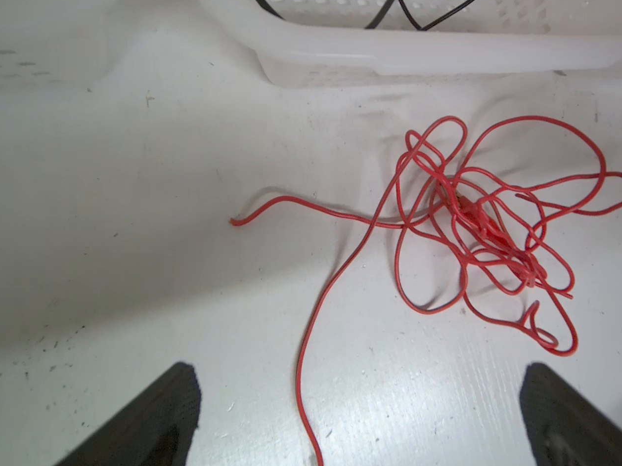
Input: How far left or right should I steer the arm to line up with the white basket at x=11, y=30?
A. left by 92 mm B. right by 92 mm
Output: A
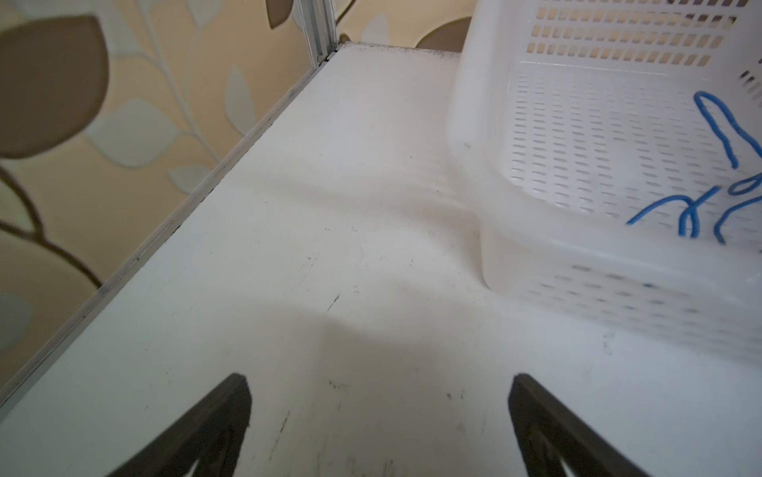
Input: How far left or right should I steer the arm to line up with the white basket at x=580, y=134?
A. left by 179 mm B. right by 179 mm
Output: B
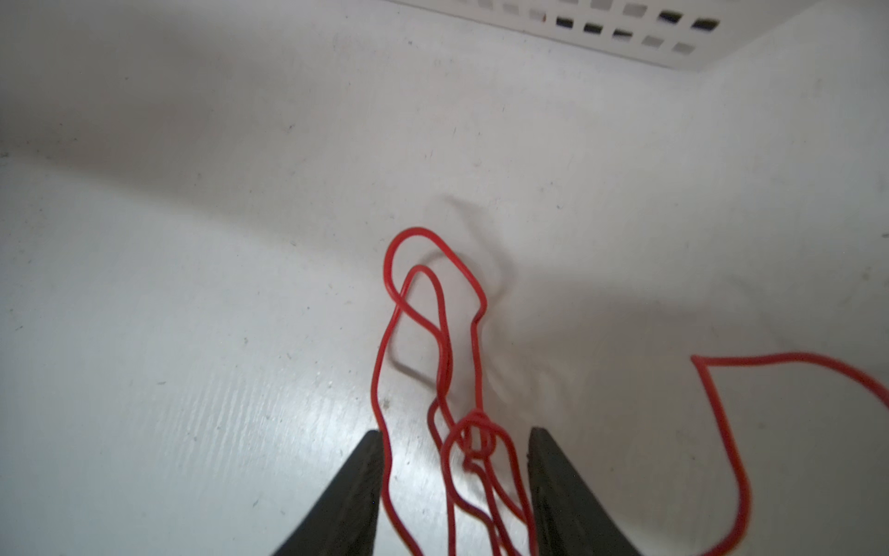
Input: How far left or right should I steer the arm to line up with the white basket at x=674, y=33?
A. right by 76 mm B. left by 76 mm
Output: A
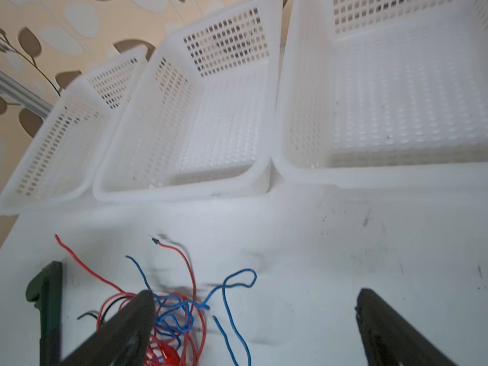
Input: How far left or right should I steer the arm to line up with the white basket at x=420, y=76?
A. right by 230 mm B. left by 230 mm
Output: A
